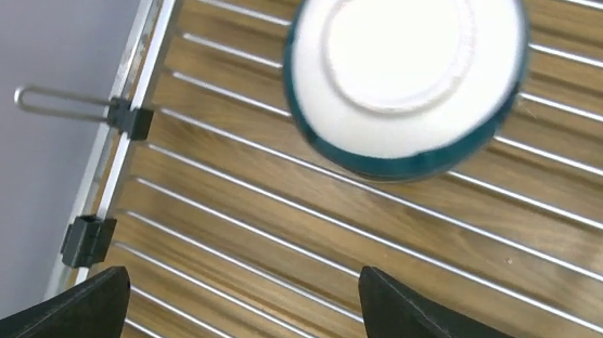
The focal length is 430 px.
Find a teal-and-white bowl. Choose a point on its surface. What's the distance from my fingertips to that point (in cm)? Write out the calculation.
Where the fingertips would meet: at (242, 277), depth ≈ 14.9 cm
Teal-and-white bowl: at (406, 50), depth ≈ 16.8 cm
Ahead = object depth - fingertip depth = 16.8 - 14.9 = 1.9 cm
Right of the fingertips ≈ 6.4 cm
Down from the fingertips ≈ -8.8 cm
Straight-line distance = √(ahead² + right² + down²) = √(1.9² + 6.4² + (-8.8)²) = 11.0 cm
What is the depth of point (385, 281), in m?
0.125
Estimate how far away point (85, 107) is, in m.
0.345
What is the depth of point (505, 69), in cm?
16.4
